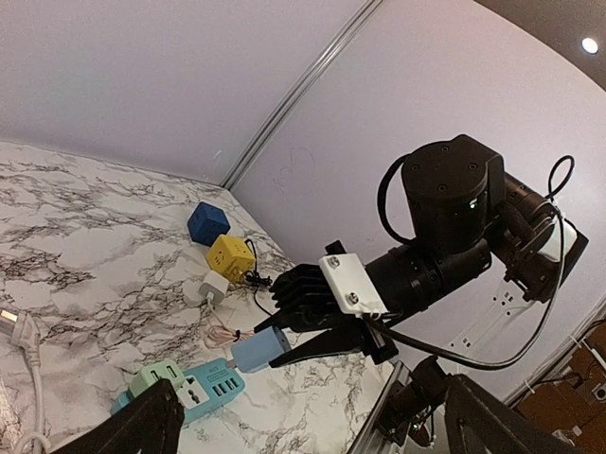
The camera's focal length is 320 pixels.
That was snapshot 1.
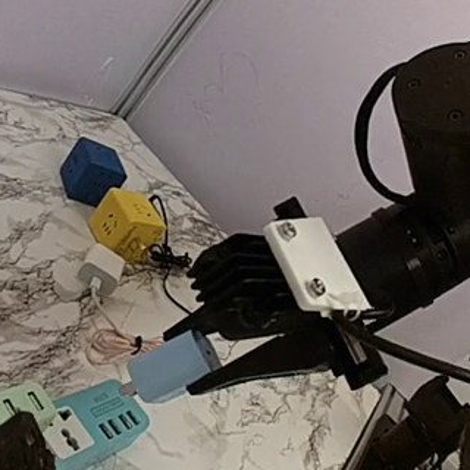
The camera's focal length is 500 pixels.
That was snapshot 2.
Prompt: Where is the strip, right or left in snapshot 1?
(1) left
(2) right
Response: 1

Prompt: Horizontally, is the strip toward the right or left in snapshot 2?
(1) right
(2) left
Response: 2

